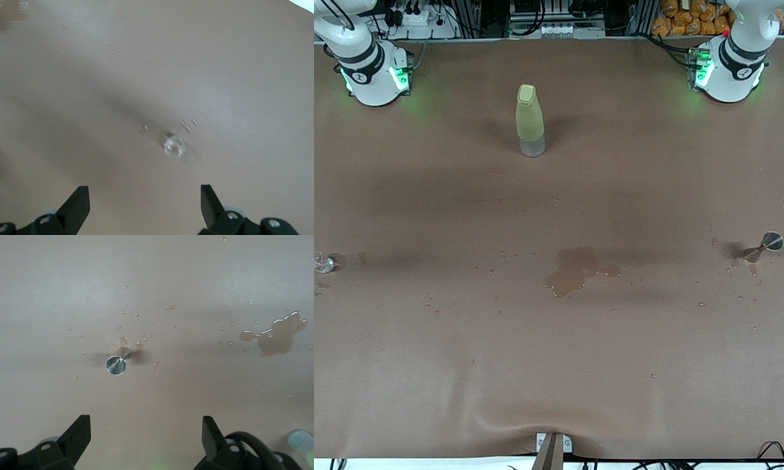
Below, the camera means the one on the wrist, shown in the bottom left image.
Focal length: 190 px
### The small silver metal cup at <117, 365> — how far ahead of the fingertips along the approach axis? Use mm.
298 millimeters

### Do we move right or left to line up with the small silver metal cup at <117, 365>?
left

